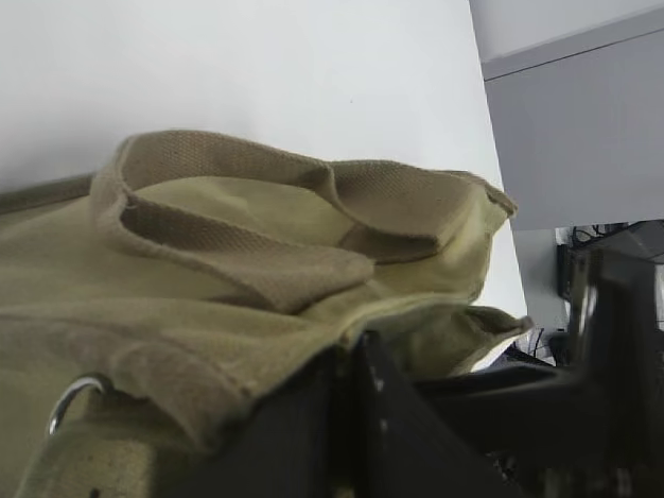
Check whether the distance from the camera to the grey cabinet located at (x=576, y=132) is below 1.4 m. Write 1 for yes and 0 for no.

1

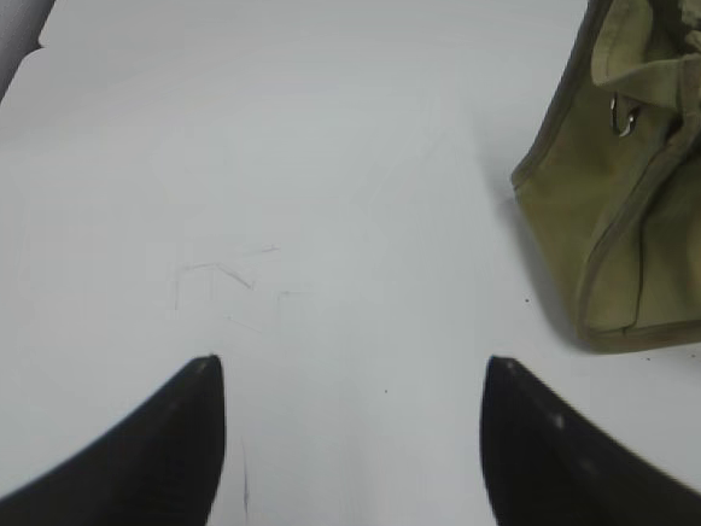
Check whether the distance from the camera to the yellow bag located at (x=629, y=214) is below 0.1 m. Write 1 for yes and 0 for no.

0

